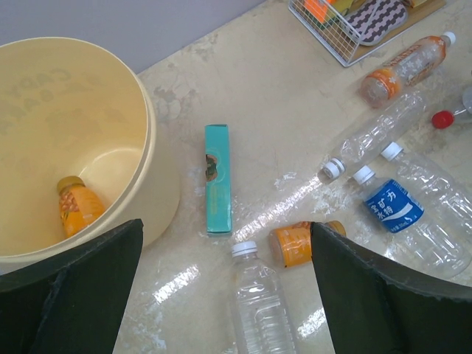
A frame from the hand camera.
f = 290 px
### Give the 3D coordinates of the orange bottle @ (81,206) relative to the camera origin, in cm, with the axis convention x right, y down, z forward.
(-23.8, 4.1, 42.7)

